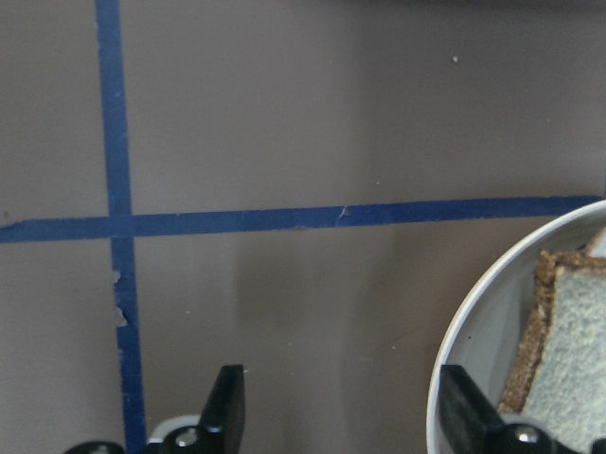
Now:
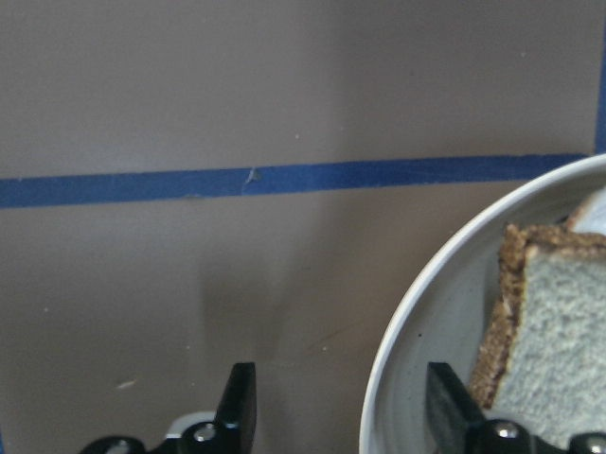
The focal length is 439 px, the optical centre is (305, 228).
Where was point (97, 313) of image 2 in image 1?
[225, 315]
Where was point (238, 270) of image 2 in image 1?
[330, 283]
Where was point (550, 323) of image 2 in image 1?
[574, 324]
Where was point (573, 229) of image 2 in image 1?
[589, 254]
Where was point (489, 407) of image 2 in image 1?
[527, 391]
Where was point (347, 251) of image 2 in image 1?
[413, 270]
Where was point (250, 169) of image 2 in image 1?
[343, 207]
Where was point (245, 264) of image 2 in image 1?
[336, 279]
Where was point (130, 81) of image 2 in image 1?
[260, 144]
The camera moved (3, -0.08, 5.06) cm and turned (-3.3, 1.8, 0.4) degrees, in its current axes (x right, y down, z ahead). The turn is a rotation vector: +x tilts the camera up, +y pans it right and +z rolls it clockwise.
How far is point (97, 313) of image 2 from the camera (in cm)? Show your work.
Match in image 1: (225, 315)
Lens distortion: small
Corrected for the turn = (225, 315) rotated by (3.3, -1.8, -0.4) degrees = (212, 290)
Parallax in x = 212 − 97 = 115 px
Pixels from centre = 212 − 305 = -93 px
Depth = (focal length × move right − pixels from centre × move ahead) / parallax = (439 × 3 − (-93) × 5.06) / 115 = (1317 − (-470.58)) / 115 = 1787.58 / 115 = 15.5 cm
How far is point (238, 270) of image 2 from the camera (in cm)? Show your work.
Match in image 1: (330, 283)
Lens distortion: small
Corrected for the turn = (330, 283) rotated by (3.3, -1.8, -0.4) degrees = (316, 257)
Parallax in x = 316 − 238 = 78 px
Pixels from centre = 316 − 305 = 11 px
Depth = (focal length × move right − pixels from centre × move ahead) / parallax = (439 × 3 − 11 × 5.06) / 78 = (1317 − 55.66) / 78 = 1261.34 / 78 = 16.2 cm
